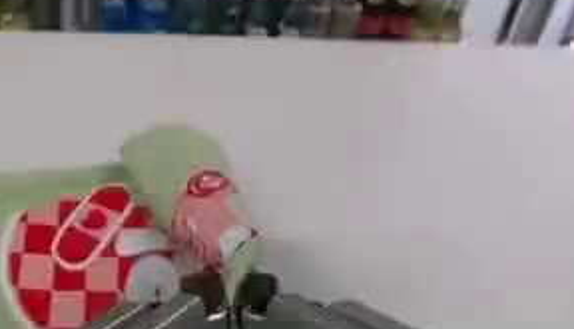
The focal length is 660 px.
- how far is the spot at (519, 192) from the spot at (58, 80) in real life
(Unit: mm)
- 294 millimetres
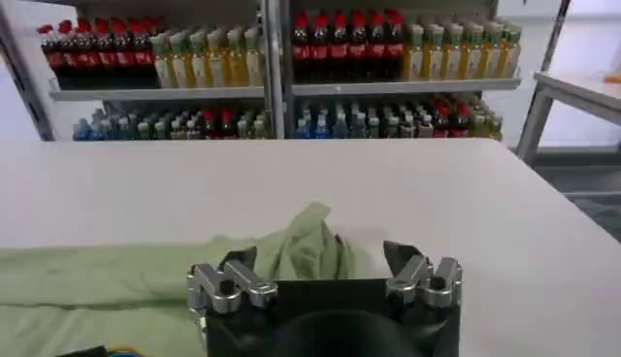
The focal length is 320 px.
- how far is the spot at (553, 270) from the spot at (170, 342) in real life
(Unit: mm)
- 357 millimetres
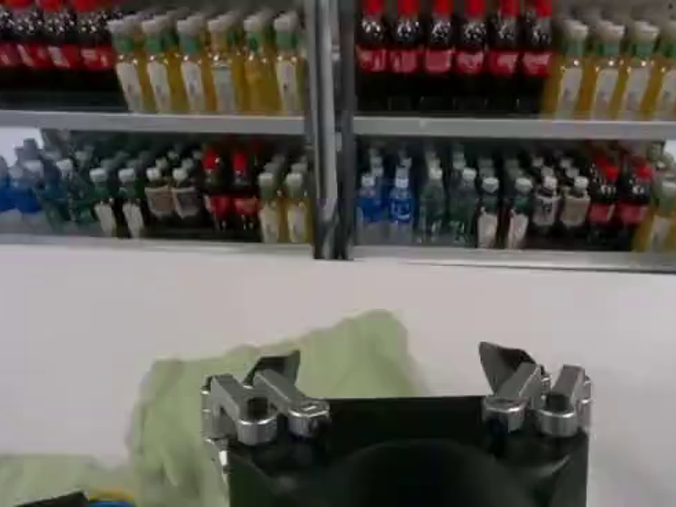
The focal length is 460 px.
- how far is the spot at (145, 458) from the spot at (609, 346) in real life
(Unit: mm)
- 295 millimetres
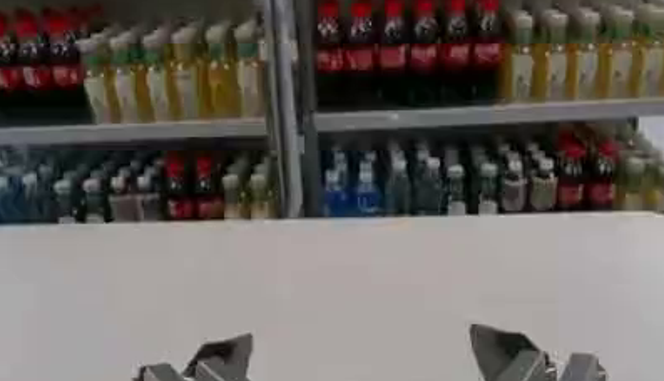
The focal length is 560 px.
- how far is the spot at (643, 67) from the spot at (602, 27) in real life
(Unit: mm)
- 128 millimetres
